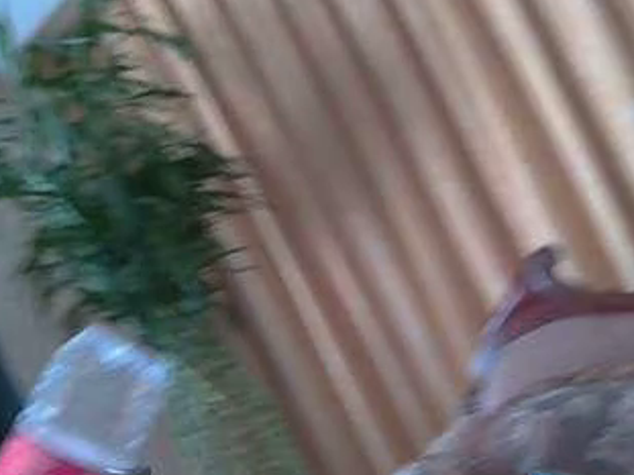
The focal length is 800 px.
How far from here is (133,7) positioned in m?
2.892

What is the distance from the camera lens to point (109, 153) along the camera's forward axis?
7.221 feet

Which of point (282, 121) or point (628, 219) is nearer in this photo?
point (628, 219)

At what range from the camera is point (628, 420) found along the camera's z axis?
4.767ft

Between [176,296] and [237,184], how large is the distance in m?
0.513

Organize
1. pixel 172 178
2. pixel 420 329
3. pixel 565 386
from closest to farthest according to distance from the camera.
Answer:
pixel 565 386 < pixel 172 178 < pixel 420 329

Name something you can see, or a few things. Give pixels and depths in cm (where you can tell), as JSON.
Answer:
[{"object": "leafy potted plant", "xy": [98, 194], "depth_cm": 214.7}, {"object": "blurred clear bottle", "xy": [78, 418]}]

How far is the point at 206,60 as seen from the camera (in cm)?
278.6

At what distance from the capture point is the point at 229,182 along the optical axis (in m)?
2.382

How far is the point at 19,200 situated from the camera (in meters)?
2.296

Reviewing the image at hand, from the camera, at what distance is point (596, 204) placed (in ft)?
7.273

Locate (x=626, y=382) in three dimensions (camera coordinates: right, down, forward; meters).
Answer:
(0.587, 0.276, 1.498)

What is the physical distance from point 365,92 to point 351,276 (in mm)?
606

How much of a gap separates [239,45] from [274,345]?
1.064 m

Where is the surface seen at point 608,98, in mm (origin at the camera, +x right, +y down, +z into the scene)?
(764, -360, 2131)

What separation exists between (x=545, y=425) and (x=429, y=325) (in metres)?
1.059

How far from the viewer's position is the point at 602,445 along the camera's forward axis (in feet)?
4.814
